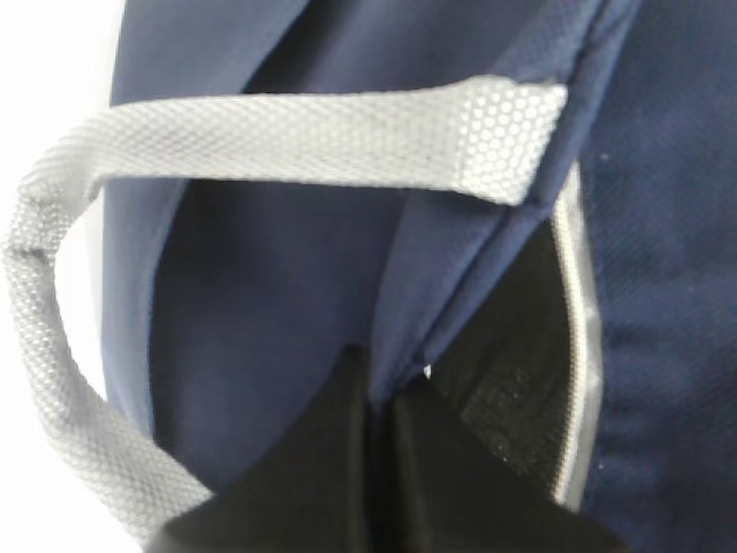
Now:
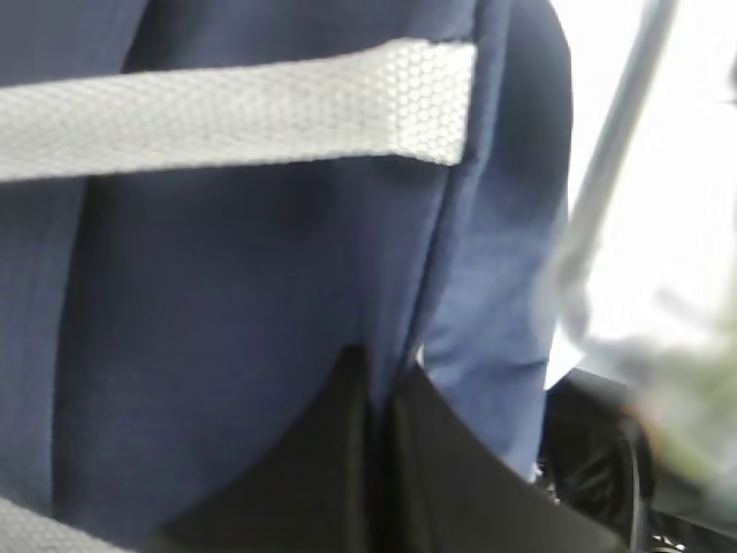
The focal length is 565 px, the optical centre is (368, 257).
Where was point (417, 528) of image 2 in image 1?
on the gripper
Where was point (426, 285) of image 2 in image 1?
moved
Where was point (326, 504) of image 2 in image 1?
on the gripper
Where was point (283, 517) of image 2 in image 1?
on the gripper
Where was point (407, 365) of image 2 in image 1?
on the gripper
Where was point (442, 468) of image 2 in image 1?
on the gripper
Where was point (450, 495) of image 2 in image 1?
on the gripper
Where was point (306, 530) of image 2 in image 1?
on the gripper
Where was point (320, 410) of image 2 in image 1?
on the gripper
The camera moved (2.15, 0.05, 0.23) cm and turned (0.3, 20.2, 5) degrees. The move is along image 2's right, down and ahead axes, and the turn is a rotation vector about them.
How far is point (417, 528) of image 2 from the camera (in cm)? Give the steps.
Match in image 1: it moves with the camera, so can't triangulate
Depth ≈ 6.2 cm
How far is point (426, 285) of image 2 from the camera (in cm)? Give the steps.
Match in image 1: it moved, so can't triangulate
Depth ≈ 10.6 cm
